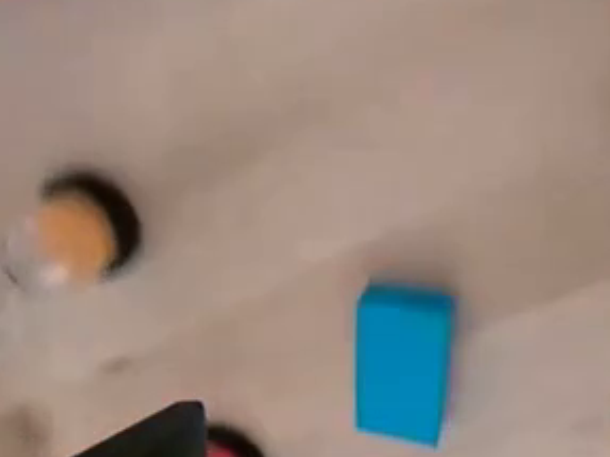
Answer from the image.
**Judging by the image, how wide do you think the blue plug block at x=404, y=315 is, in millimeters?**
Just about 35 millimeters.

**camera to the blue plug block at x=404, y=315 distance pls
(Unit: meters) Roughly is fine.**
Roughly 0.25 meters.

